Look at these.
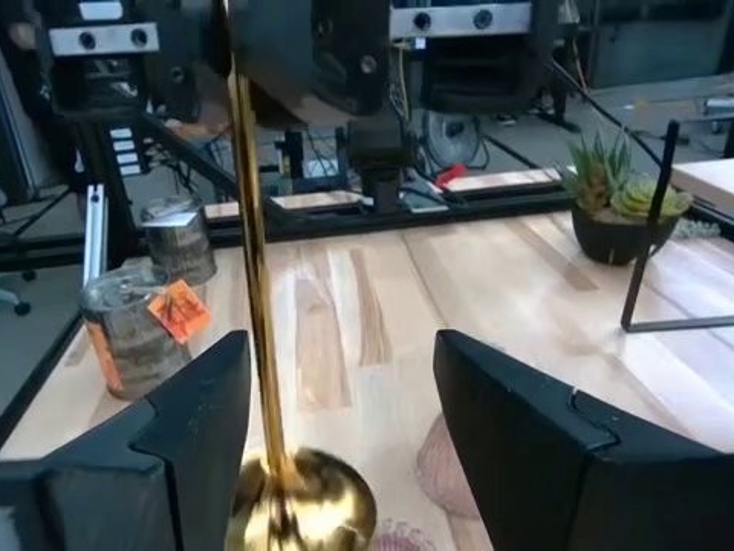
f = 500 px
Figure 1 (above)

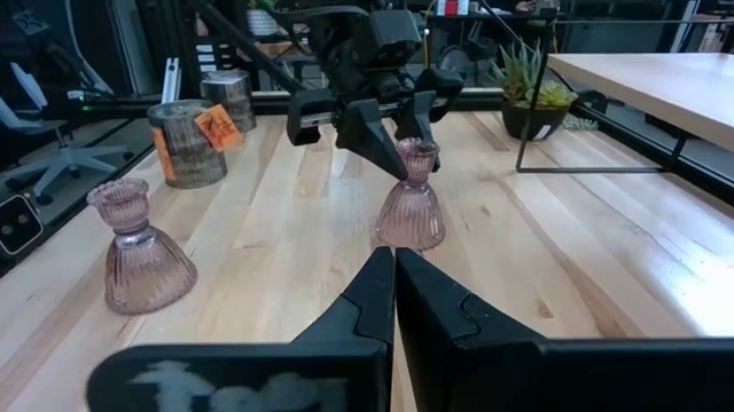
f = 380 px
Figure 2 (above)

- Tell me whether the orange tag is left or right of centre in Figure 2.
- Left
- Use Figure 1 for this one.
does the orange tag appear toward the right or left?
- Left
